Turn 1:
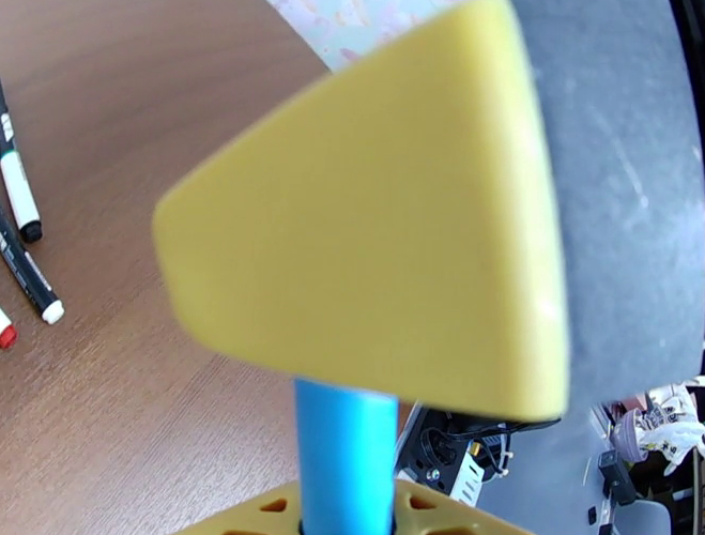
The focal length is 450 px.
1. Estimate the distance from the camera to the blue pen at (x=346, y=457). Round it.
That's 6 centimetres.
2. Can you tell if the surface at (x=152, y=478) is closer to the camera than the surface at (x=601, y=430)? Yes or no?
Yes.
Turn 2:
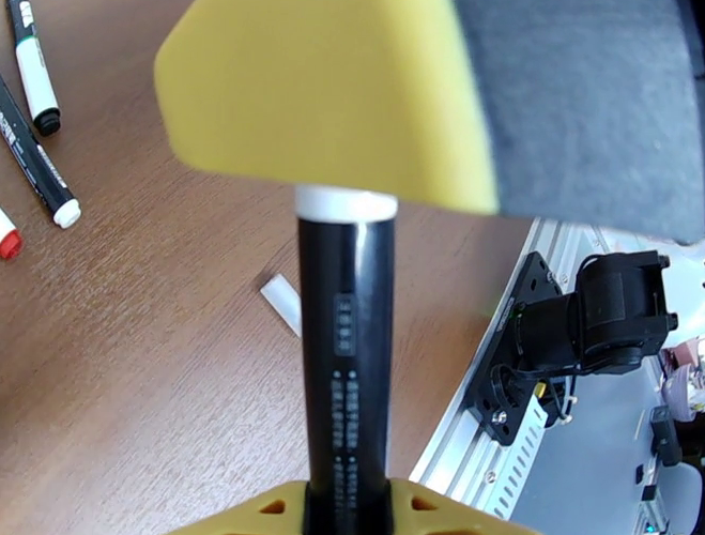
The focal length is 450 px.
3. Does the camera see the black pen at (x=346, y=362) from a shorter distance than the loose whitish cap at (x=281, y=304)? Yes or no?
Yes.
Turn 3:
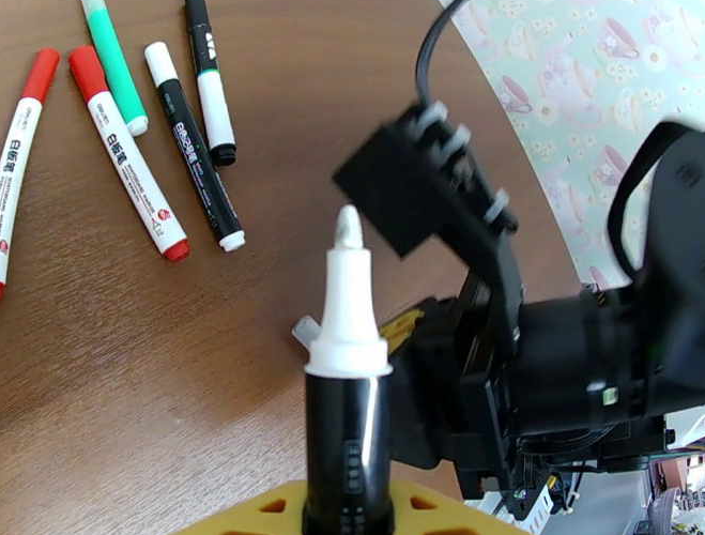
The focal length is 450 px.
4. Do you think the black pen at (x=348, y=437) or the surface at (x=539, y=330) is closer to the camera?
It's the black pen at (x=348, y=437).
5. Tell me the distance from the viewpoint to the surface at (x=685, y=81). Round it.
It's 45 centimetres away.
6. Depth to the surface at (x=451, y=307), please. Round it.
About 20 centimetres.
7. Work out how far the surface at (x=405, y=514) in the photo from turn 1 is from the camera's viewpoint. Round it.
7 centimetres.
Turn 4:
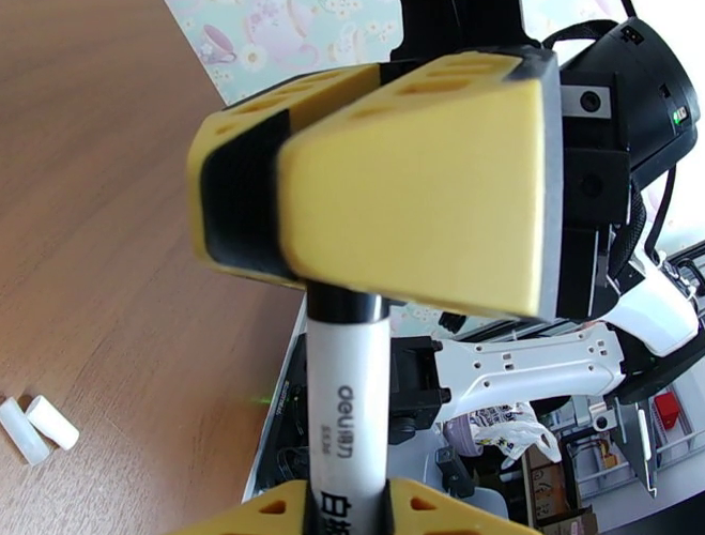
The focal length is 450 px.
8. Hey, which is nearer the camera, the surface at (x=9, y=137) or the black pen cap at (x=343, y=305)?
The black pen cap at (x=343, y=305) is closer.
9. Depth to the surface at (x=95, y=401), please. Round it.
The surface at (x=95, y=401) sits about 23 centimetres away.
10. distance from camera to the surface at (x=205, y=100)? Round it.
Somewhere near 48 centimetres.
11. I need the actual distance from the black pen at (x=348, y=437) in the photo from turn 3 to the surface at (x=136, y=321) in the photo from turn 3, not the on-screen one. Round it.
The distance is about 18 centimetres.
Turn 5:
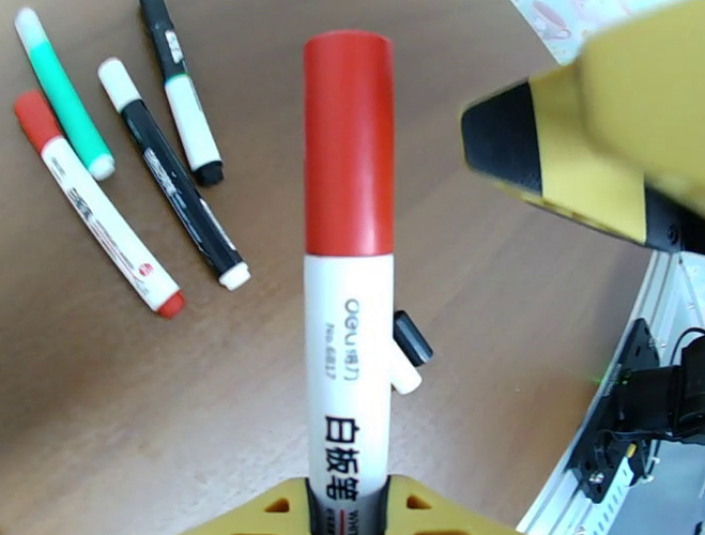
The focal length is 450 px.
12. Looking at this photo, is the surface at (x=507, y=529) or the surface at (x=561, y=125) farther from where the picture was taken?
The surface at (x=561, y=125) lies farther out.
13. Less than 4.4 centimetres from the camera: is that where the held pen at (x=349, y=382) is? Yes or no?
No.
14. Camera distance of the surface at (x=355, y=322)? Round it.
The depth is 7 centimetres.
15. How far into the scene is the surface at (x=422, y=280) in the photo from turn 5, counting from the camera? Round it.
It's roughly 28 centimetres from the lens.
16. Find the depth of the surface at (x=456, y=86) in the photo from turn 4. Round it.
Close to 6 centimetres.
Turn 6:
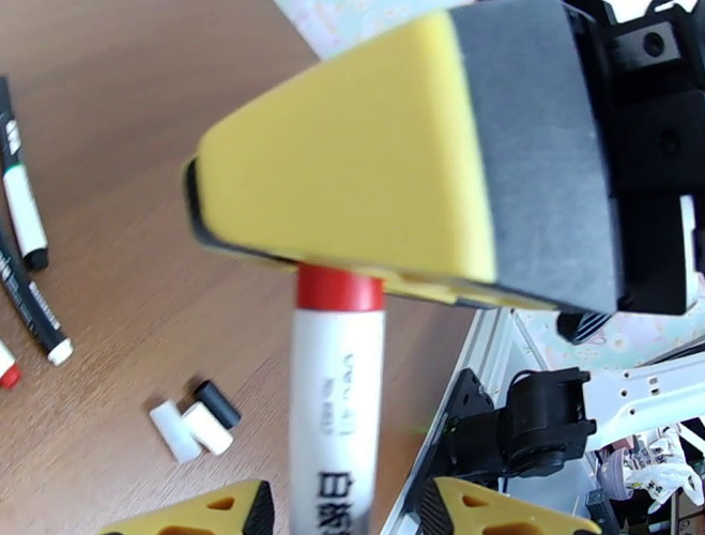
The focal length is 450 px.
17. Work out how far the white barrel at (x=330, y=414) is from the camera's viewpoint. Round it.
The depth is 7 centimetres.
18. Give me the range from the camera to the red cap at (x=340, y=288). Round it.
Maybe 7 centimetres.
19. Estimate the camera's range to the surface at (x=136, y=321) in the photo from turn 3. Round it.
21 centimetres, roughly.
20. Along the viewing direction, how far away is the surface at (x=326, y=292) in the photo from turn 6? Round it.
Estimated at 7 centimetres.
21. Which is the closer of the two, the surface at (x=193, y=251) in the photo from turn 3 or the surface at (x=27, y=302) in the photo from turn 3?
the surface at (x=27, y=302) in the photo from turn 3
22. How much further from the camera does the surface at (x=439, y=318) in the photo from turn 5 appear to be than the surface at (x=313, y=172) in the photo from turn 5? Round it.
Approximately 20 centimetres.
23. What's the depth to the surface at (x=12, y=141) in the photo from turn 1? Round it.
Roughly 23 centimetres.
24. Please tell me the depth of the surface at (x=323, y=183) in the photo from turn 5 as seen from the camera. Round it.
7 centimetres, roughly.
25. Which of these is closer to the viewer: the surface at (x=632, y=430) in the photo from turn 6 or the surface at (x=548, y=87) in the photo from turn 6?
The surface at (x=548, y=87) in the photo from turn 6.
